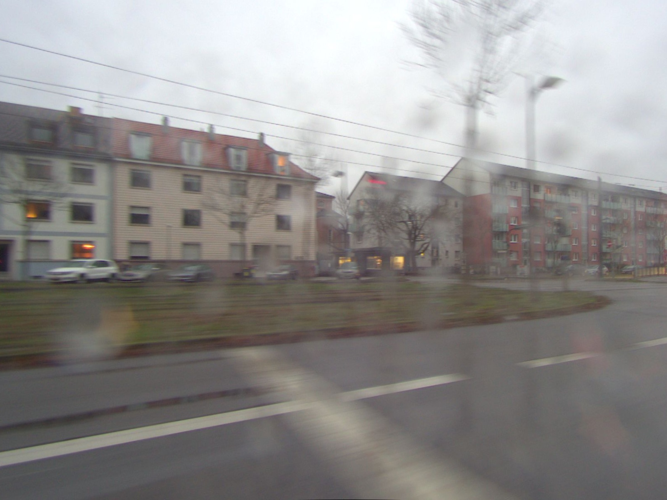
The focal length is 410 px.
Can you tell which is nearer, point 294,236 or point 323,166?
point 323,166

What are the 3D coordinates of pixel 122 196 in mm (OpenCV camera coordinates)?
(-17817, -4402, 35738)

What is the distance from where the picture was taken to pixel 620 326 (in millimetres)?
8640

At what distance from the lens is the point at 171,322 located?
778cm

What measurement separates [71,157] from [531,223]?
3559 centimetres

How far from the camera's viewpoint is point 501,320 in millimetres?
9389

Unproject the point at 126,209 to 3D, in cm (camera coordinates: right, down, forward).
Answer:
(-1759, -329, 3581)

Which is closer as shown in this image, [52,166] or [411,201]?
[52,166]

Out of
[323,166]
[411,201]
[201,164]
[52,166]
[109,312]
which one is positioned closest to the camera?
[109,312]

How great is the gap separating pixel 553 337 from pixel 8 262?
40.0m

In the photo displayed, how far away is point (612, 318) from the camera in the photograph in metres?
9.67

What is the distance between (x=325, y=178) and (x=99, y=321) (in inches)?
586

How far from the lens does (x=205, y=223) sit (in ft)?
127

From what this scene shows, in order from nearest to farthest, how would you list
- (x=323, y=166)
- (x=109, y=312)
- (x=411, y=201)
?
(x=109, y=312) → (x=323, y=166) → (x=411, y=201)

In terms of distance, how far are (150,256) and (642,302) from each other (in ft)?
115

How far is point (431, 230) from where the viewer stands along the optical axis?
168 ft

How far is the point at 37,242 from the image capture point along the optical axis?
33.1 metres

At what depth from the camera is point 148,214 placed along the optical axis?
1442 inches

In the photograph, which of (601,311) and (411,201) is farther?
(411,201)

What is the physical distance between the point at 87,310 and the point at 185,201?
2976cm

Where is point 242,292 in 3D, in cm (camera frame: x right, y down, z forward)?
(-332, 149, 1524)

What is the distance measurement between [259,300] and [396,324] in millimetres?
5154

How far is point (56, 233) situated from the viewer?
3361 cm
